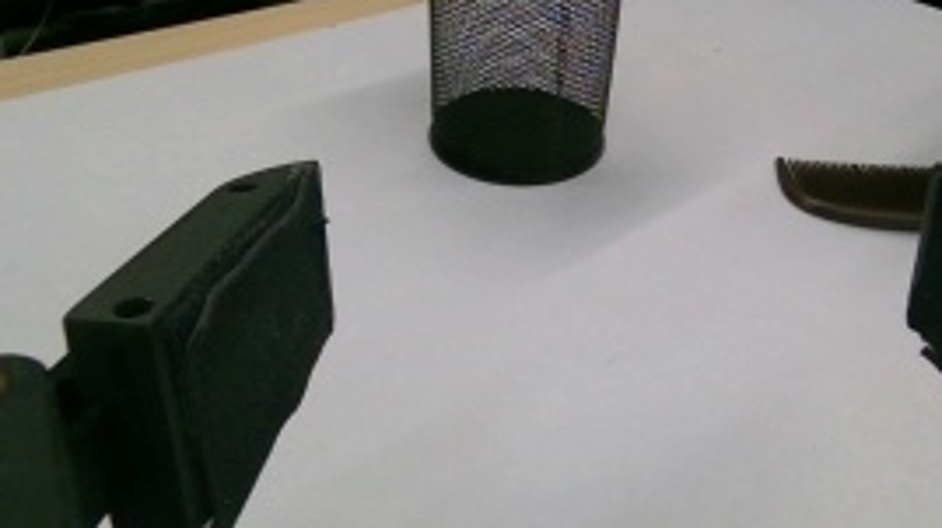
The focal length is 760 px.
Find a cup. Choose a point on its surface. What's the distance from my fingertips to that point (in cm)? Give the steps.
Where the fingertips would meet: at (641, 219), depth ≈ 11.2 cm
Cup: at (495, 15), depth ≈ 29.1 cm
Forward = object depth − fingertip depth = 29.1 − 11.2 = 17.9 cm
Right of the fingertips ≈ -4.0 cm
Down from the fingertips ≈ -7.5 cm
Straight-line distance = √(forward² + right² + down²) = √(17.9² + (-4.0)² + (-7.5)²) = 19.8 cm
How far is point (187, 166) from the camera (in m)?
0.327
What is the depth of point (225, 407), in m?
0.073
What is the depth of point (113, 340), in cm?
6.4
